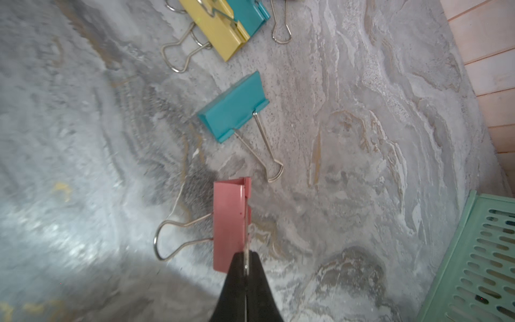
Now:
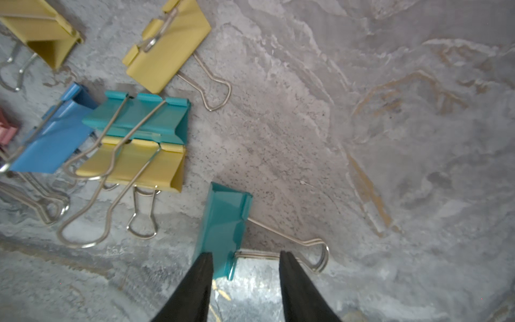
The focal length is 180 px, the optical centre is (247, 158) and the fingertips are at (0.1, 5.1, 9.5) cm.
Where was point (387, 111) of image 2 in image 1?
[344, 126]
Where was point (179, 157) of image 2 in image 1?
[239, 42]
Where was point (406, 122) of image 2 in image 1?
[347, 138]
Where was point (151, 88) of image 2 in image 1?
out of view
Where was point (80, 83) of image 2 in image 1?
out of view
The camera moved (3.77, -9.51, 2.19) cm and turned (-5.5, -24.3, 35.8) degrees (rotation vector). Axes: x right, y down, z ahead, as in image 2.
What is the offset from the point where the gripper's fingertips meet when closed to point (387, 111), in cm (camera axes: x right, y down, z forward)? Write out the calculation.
In image 1: (344, 126)
Lens distortion: small
Without the rotation = (344, 126) rotated by (5.5, 24.3, -35.8) degrees = (414, -11)
Parallax in y = -11 - 111 = -122 px
Pixels from centre = -11 - 158 = -169 px
Depth = (focal length * move down - pixels from centre * move ahead) / parallax = (180 * (-9.51) - (-169) * 2.19) / (-122) = (-1711.8 - (-370.11)) / (-122) = -1341.69 / (-122) = 11.0 cm
Right of the camera ~ 8.6 cm
Down from the camera ~ -2.7 cm
From the fingertips = (right, down, depth) - fingertips = (8.6, -2.7, 11.0) - (0.1, 5.1, 9.5) = (8.5, -7.8, 1.5) cm
Is that point where the fingertips would close? no
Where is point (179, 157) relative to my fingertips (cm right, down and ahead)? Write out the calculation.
In image 1: (239, 42)
Lens distortion: small
Without the rotation = (239, 42) rotated by (5.5, 24.3, -35.8) degrees = (237, 24)
Parallax in y = 24 - 157 = -133 px
Pixels from centre = 24 - 158 = -134 px
Depth = (focal length * move down - pixels from centre * move ahead) / parallax = (180 * (-9.51) - (-134) * 2.19) / (-133) = (-1711.8 - (-293.46)) / (-133) = -1418.34 / (-133) = 10.7 cm
Right of the camera = (x - centre x) * depth / focal length = (179 - 247) * 10.7 / 180 = -4.0 cm
Down from the camera = (y - centre y) * depth / focal length = (157 - 158) * 10.7 / 180 = -0.1 cm
From the fingertips = (right, down, depth) - fingertips = (-4.0, -0.1, 10.7) - (0.1, 5.1, 9.5) = (-4.1, -5.2, 1.2) cm
Is that point where the fingertips would close? no
